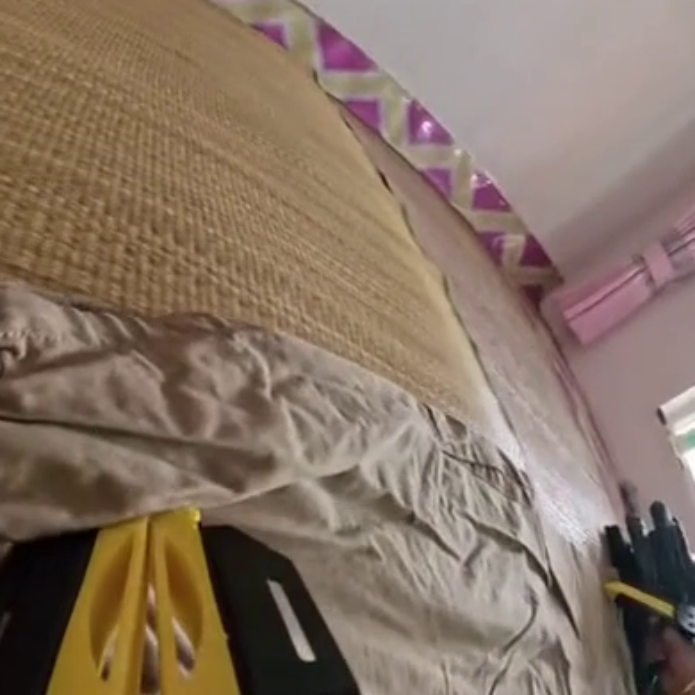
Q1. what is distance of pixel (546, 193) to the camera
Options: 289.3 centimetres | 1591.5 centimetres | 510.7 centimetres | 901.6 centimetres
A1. 289.3 centimetres

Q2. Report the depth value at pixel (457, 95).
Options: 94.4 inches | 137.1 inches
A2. 94.4 inches

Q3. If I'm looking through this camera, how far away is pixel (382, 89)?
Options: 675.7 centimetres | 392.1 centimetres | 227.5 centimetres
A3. 227.5 centimetres

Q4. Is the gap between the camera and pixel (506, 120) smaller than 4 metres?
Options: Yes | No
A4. Yes

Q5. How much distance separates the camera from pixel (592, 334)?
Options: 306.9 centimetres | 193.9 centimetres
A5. 306.9 centimetres

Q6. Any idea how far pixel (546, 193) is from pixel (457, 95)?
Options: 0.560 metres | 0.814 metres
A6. 0.814 metres

